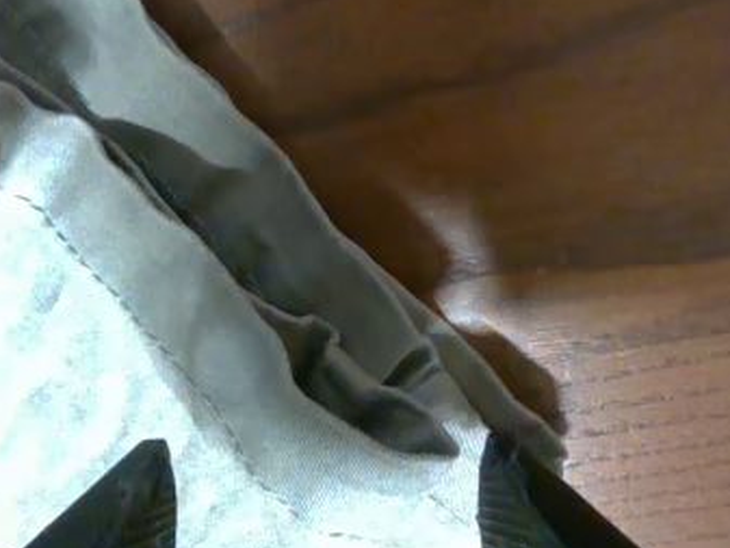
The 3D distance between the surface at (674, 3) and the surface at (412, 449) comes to 0.073 m.
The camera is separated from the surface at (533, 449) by 0.122 m.
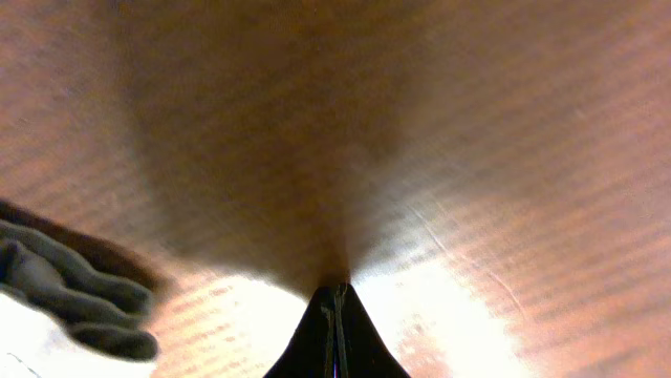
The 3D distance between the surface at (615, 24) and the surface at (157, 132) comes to 0.101 m.
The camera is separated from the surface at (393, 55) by 0.071 m.
